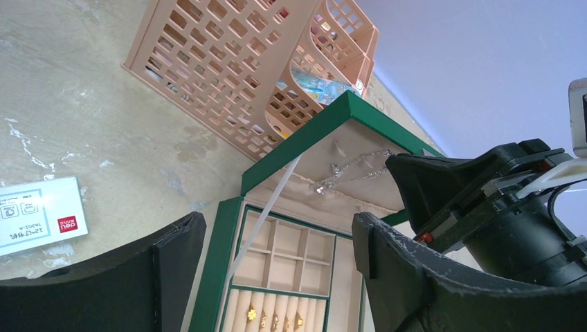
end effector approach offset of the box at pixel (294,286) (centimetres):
6.0
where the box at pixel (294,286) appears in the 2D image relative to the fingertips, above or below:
below
